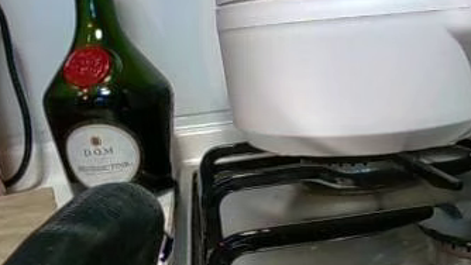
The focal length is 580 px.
Please tell me the depth of the dark bottle at pixel (107, 99) as seen from the camera. (in inches) No need to be exact. -> approximately 17 inches
please estimate depth for the red seal
(in inches) No need to be exact. -> approximately 17 inches
I'm wondering whether the red seal is less wide than 0.62 inches. Reply YES or NO. -> NO
